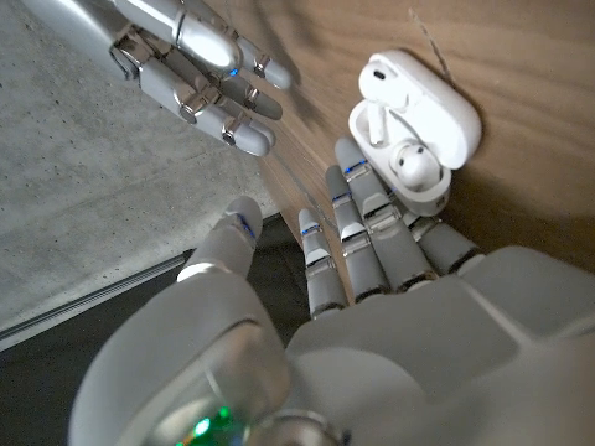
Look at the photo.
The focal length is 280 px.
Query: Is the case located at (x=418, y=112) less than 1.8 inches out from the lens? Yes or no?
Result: No.
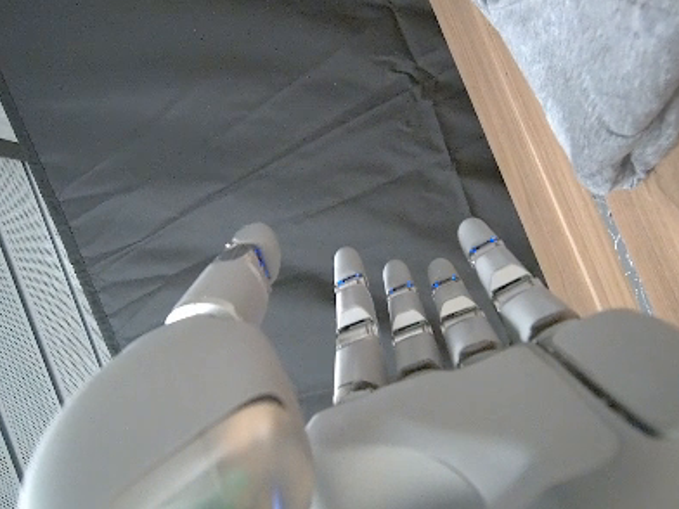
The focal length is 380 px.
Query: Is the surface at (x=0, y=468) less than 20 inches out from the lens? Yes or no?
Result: No.
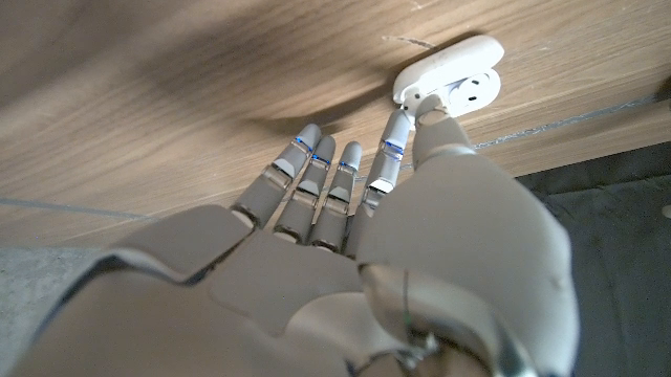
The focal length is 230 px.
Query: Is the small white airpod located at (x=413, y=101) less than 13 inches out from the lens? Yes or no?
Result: Yes.
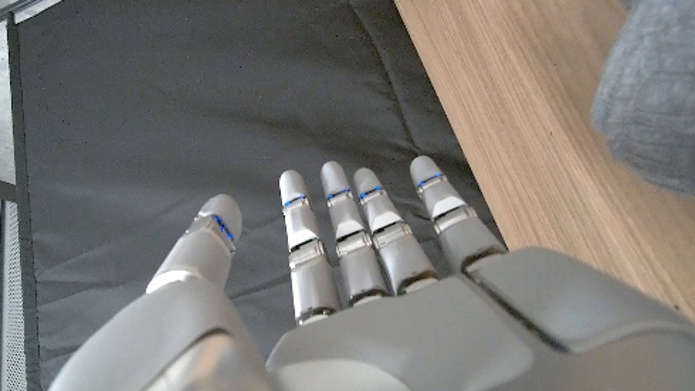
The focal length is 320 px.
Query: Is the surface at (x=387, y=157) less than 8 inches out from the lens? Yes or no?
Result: No.
